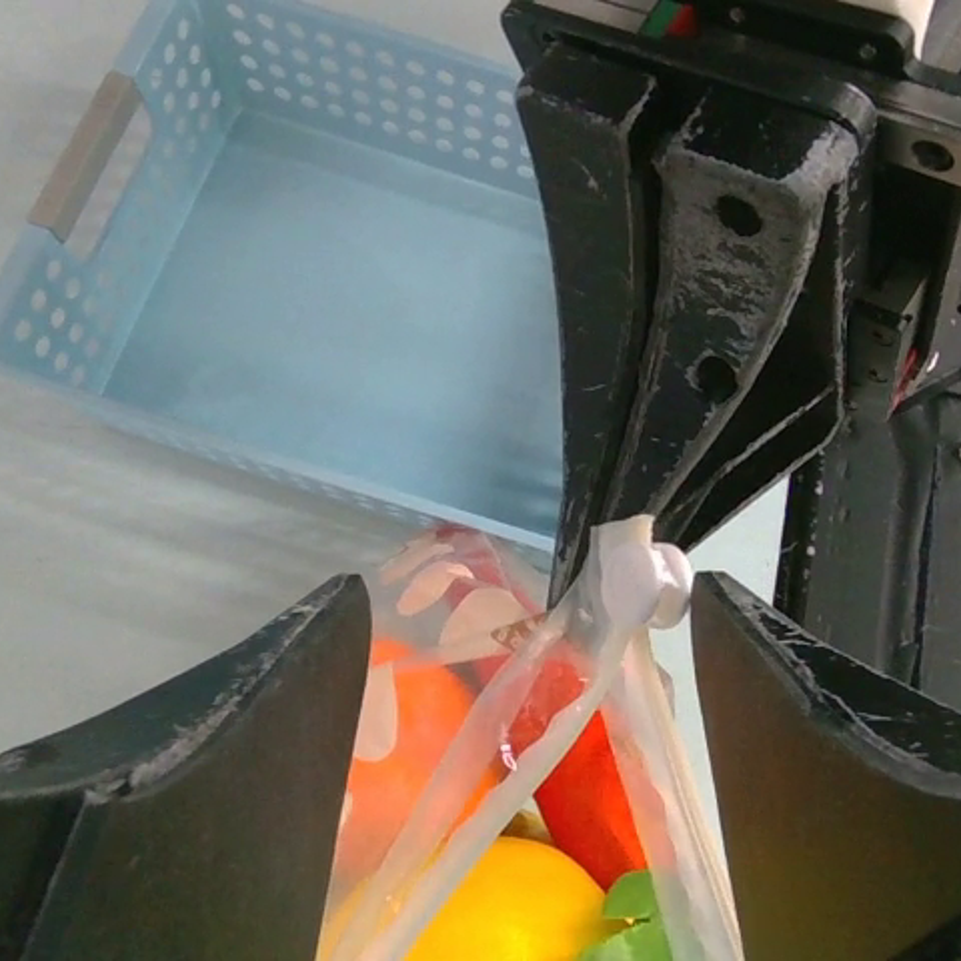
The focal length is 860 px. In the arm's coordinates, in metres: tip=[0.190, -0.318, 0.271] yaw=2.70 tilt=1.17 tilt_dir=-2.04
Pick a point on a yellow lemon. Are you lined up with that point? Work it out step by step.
Yellow lemon: at (519, 915)
Where the gripper would land if it went straight down: (509, 641)
Error right in the image: about 0.003 m
Error up in the image: about -0.066 m
Image right, in the arm's axes = (cos(yaw), sin(yaw)) = (cos(2.70), sin(2.70)) = (-0.904, 0.427)
Image up, in the arm's axes = (-sin(yaw), cos(yaw)) = (-0.427, -0.904)
Move = error right * image right + error up * image up = 0.003 * (-0.904, 0.427) + (-0.066) * (-0.427, -0.904) = (0.025, 0.061) m
Goal = tip + move = (0.190, -0.318) + (0.025, 0.061) = (0.215, -0.257) m
Distance to move = sqrt(0.025^2 + 0.061^2) = 0.066 m
Lined up (within 0.02 m)? 0.066 >= 0.02, so no
